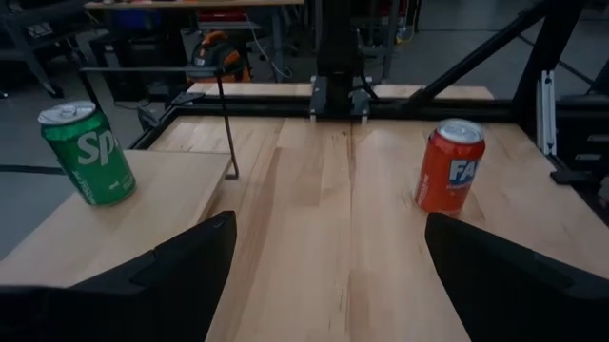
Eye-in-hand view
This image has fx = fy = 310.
Left/right offset of the red can @ (455, 142) with respect to the end effector?
1. 162 mm right
2. 162 mm left
1
if the hand moves 370 mm straight ahead, does it still fall short of the red can @ (455, 142)
1. No
2. Yes
1
Does the green can @ (79, 137) lie left or right of the jaws?
1. right
2. left
2
How far is the green can @ (79, 137) from me, looking through this camera?
1. 712 mm
2. 333 mm
3. 1522 mm
4. 3254 mm
2
